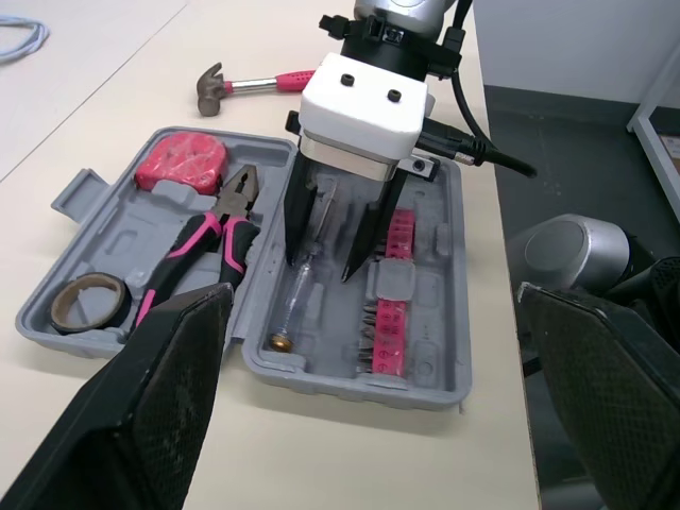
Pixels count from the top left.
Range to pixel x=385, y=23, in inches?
Around 7.8 inches.
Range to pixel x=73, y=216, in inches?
Around 10.5 inches.
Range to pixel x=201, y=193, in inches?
Around 12.1 inches.
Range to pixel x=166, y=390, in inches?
Around 2.5 inches.
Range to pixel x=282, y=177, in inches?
Around 12.2 inches.
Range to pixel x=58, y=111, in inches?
Around 15.5 inches.
